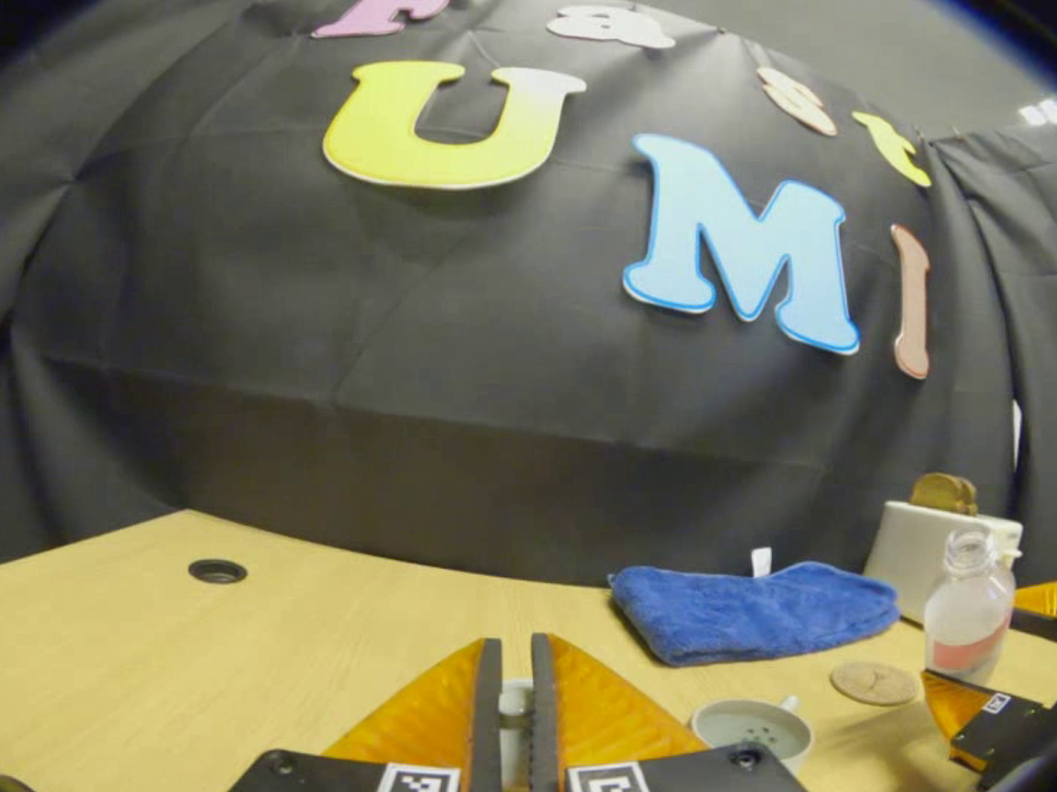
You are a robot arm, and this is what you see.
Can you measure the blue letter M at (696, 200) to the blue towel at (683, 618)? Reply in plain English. The distance separating the blue letter M at (696, 200) and the blue towel at (683, 618) is roughly 596 mm.
